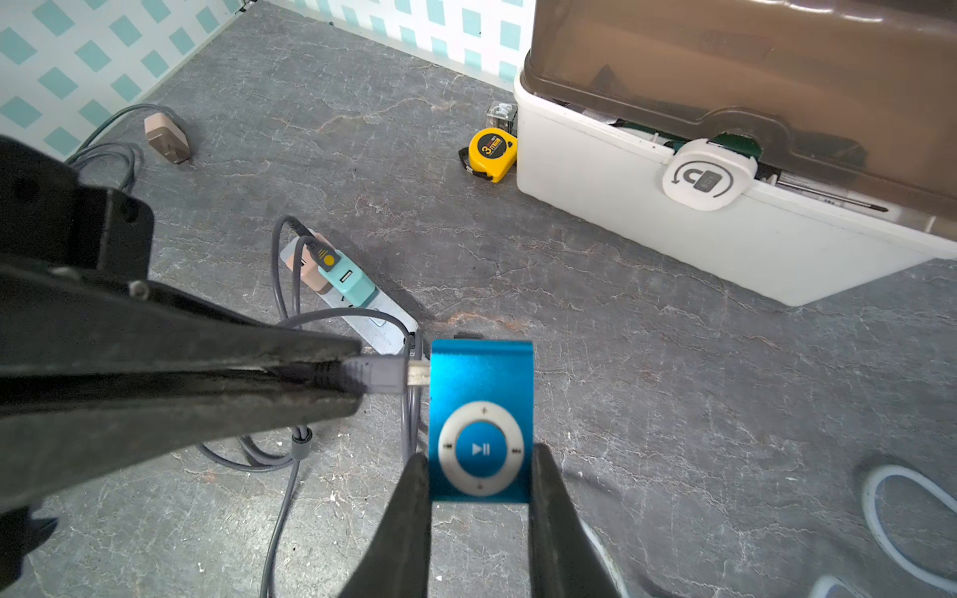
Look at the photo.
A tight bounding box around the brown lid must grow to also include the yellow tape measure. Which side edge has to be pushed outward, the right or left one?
left
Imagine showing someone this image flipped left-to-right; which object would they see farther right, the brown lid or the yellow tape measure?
the yellow tape measure
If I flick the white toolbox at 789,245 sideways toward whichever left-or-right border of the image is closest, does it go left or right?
right
